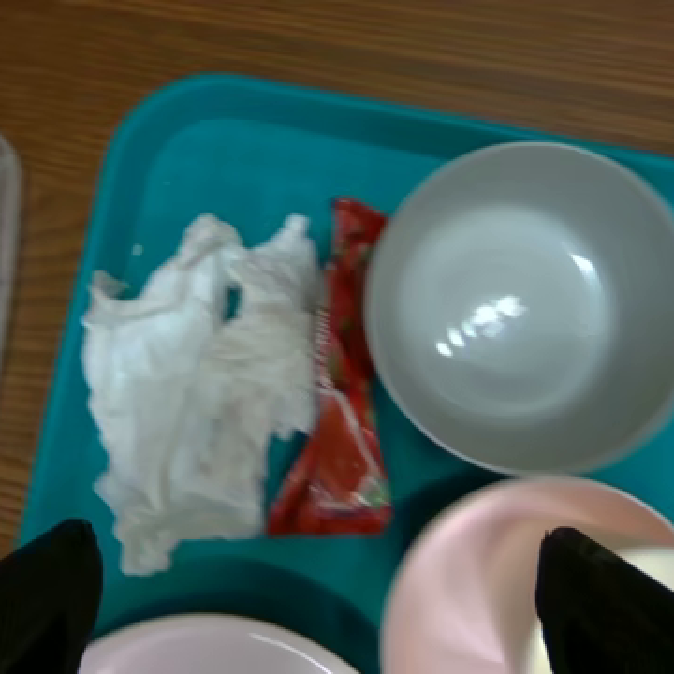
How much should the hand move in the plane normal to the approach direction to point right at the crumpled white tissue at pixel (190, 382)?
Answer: 5.0 cm left, then 4.6 cm down
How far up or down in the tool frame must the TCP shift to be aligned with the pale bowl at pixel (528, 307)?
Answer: 3.0 cm down
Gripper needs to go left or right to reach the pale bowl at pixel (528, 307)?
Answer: right
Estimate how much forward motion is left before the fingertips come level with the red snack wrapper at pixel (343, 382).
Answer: 12.5 cm
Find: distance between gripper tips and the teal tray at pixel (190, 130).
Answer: 22.6 cm
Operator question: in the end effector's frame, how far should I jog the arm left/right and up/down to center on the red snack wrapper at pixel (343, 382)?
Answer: 0.9 cm right, then 4.2 cm down
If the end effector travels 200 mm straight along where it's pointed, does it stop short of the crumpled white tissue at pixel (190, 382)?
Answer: no
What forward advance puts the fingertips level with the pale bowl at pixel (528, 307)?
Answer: 16.8 cm
